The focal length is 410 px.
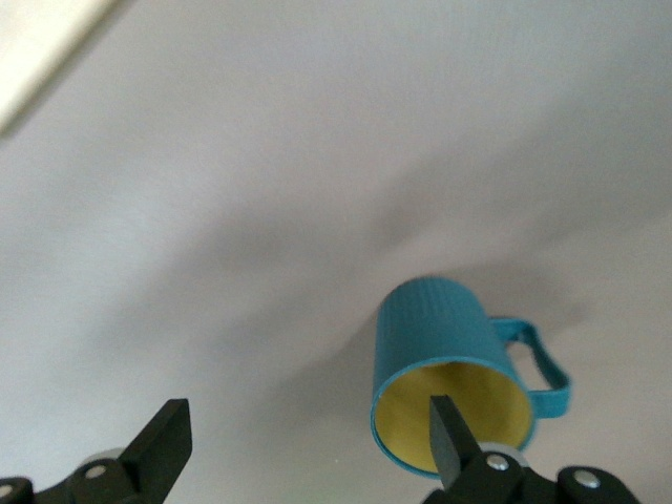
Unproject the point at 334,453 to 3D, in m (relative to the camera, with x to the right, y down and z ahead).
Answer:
(-0.003, 0.159, 0.322)

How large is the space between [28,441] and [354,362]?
0.981ft

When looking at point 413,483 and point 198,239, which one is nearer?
point 198,239

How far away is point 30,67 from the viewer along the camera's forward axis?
226 mm

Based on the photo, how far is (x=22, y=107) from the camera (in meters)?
0.24

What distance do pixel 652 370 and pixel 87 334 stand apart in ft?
1.32

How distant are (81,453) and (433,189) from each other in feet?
1.20

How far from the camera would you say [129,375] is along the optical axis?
0.31m

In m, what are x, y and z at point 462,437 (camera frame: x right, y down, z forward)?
(0.036, 0.054, 0.118)

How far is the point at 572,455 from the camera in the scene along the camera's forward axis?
0.30 meters

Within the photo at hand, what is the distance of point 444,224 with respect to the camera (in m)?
0.25

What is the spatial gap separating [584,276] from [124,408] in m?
0.35

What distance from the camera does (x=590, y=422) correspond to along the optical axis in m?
0.29

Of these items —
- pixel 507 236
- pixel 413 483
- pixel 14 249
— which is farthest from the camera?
pixel 413 483

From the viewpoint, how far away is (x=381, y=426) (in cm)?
21.3

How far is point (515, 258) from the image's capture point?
10.09 inches

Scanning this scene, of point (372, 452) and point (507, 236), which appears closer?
point (507, 236)
